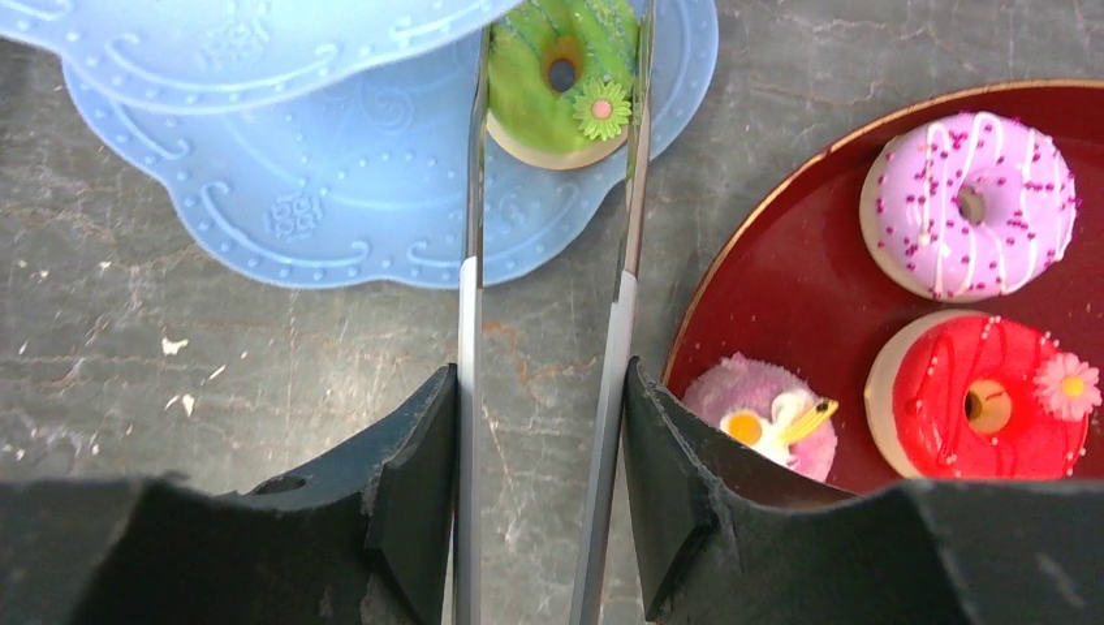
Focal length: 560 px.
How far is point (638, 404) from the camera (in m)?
0.121
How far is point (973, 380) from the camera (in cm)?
19.3
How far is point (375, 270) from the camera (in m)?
0.217
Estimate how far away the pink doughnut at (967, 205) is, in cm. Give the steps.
Actual span ≈ 6.5 cm
Edges: (948, 118), (989, 296)
Span in pixels = √((989 - 948)² + (296 - 118)²) = 183 px
Depth = focal length × actual span / span in pixels = 560 × 6.5 / 183 = 19.9 cm
